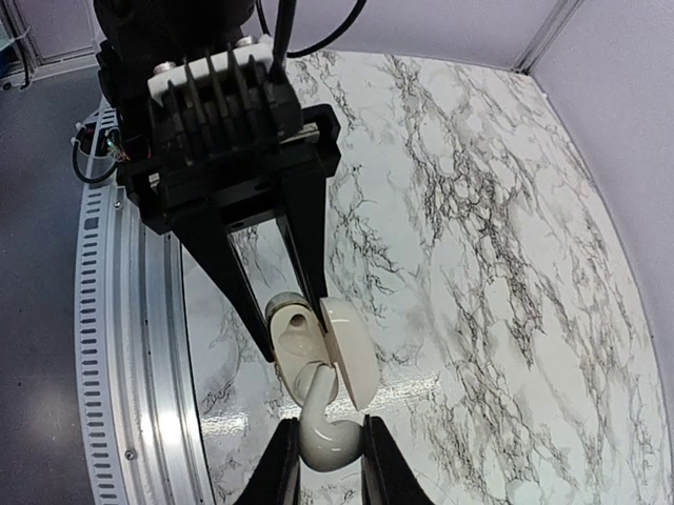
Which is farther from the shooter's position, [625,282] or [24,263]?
[625,282]

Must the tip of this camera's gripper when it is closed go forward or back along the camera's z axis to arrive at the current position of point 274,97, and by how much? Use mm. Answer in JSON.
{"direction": "back", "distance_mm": 19}

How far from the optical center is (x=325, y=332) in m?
0.147

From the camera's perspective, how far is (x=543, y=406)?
14.67 inches

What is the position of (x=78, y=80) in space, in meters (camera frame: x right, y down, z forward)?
(-0.397, -0.270, 0.439)

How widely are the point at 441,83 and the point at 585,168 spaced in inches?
12.91

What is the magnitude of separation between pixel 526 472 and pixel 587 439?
0.396ft

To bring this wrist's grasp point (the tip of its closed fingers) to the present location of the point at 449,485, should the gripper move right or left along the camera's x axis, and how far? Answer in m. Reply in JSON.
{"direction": "right", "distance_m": 0.128}

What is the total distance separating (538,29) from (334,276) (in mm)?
734

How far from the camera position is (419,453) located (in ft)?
1.081

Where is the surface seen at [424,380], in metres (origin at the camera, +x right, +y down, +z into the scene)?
(0.103, 0.139, 0.362)

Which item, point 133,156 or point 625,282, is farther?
point 625,282

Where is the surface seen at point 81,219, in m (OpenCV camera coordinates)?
(-0.290, -0.036, 0.359)

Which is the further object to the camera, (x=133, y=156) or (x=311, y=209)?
(x=133, y=156)

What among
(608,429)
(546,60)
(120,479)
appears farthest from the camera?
(546,60)

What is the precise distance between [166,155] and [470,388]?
39.4 centimetres

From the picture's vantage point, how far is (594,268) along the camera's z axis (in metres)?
0.477

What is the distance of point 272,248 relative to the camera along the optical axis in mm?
389

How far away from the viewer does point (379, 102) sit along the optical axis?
1.685 ft

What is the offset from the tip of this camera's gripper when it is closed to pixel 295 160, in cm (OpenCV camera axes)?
(-1.5, -8.9, 5.3)

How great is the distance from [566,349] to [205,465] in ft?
1.511

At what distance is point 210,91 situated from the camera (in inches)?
2.91

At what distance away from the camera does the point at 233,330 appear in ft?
1.137

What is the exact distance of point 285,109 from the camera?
0.251 feet

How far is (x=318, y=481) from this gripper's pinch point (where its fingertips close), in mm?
270

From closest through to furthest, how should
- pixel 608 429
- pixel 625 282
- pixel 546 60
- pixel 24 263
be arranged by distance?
pixel 24 263
pixel 608 429
pixel 625 282
pixel 546 60

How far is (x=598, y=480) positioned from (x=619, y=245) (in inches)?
15.90
